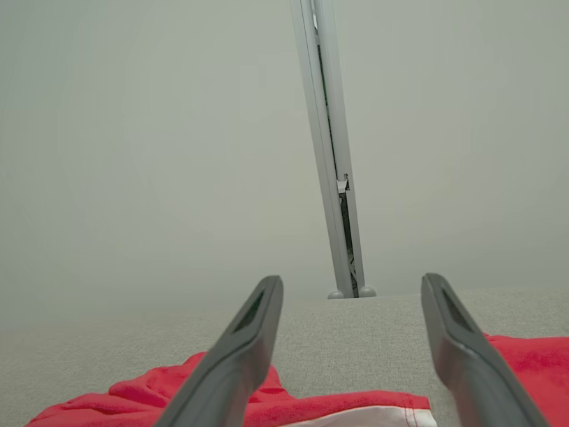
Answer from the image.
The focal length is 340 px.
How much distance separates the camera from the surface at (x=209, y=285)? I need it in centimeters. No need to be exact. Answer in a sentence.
In this image, the depth of the surface at (x=209, y=285) is roughly 84 centimeters.
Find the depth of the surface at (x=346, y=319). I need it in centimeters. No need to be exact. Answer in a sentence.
The z-distance from the camera to the surface at (x=346, y=319) is 41 centimeters.
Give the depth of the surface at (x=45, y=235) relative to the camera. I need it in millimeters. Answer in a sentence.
In camera coordinates, the surface at (x=45, y=235) has a depth of 902 millimeters.
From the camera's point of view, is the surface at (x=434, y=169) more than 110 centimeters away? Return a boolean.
false
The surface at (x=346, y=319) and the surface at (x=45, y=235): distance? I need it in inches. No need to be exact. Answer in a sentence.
The surface at (x=346, y=319) and the surface at (x=45, y=235) are 32 inches apart.
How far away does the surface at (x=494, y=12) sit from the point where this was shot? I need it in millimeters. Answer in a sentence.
The surface at (x=494, y=12) lies at roughly 575 millimeters from the camera.
